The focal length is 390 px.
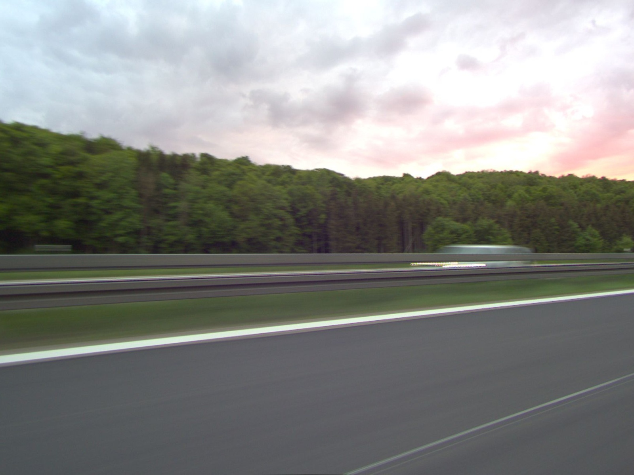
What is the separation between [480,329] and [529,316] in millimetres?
2091

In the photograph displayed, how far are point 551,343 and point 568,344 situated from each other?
224mm

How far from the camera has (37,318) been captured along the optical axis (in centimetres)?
609

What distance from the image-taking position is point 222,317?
6982 millimetres

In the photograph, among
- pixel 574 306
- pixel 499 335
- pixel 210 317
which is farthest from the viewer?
pixel 574 306

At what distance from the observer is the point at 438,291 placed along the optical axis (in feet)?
34.2

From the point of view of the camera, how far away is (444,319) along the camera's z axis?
7701mm

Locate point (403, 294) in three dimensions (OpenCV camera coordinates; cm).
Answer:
(214, 137, 974)

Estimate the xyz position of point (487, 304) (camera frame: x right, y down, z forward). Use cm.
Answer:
(419, 158, 964)

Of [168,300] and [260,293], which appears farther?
[260,293]

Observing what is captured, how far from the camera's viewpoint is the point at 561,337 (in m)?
6.75

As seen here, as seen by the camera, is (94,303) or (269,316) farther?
(269,316)

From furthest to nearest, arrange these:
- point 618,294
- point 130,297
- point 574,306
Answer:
point 618,294
point 574,306
point 130,297

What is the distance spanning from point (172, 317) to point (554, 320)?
24.3 feet

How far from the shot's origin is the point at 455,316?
8.08 meters

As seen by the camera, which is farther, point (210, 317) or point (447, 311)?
point (447, 311)

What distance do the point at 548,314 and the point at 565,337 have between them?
85.0 inches

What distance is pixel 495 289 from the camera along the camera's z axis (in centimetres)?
1175

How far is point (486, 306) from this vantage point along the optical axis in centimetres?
917

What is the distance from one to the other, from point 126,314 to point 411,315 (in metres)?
5.31

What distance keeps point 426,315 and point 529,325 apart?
1.87 m

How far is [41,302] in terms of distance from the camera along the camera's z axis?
214 inches

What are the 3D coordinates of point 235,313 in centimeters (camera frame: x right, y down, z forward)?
(-158, 142, 751)
